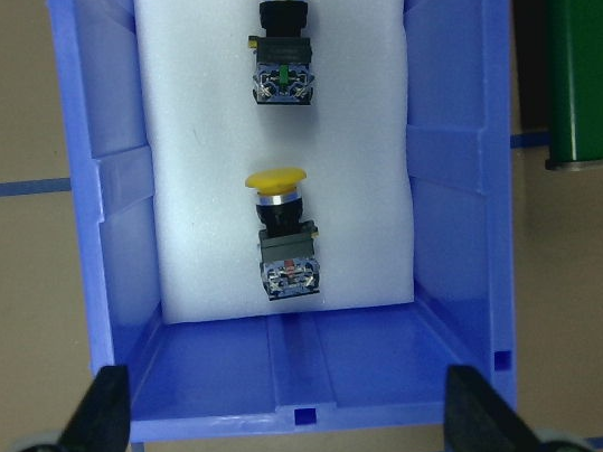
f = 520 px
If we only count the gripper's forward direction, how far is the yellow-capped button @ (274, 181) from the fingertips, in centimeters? ~16.2 centimetres
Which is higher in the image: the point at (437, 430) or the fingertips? the fingertips
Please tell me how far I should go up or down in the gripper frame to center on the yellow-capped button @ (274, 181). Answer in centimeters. up: 4.4 centimetres
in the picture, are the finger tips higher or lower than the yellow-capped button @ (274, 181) lower
